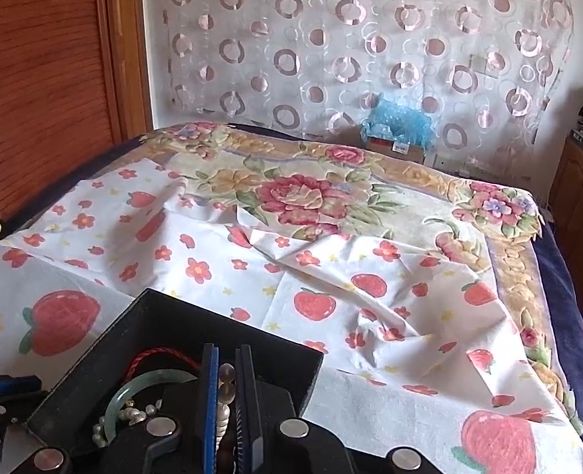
Input: Tell me how far into the scene the spot at pixel (444, 349) sits, measured from the camera.
A. 0.864 m
B. 0.557 m
Output: B.
Input: From where this photo was taken, how far away is the spot at pixel (246, 87)?
A. 0.789 m
B. 1.231 m
C. 0.506 m
D. 1.920 m
Output: D.
Input: How far is it from the spot at pixel (201, 58) over to the spot at pixel (52, 282)?
A. 5.900 m
B. 1.936 m
C. 10.300 m
D. 3.380 m
Output: B.
Input: From where the camera sits, does the spot at pixel (459, 132) lie nearer than the spot at pixel (52, 282)?
A. Yes
B. No
Output: B.
Input: Quick one: the spot at pixel (201, 58) or the spot at pixel (79, 151), which is farther out from the camera?
A. the spot at pixel (201, 58)
B. the spot at pixel (79, 151)
Output: A.
Input: How far is it from the spot at pixel (246, 87) over to the spot at pixel (459, 132)?
A. 2.283 m
B. 1.193 m
Output: B.
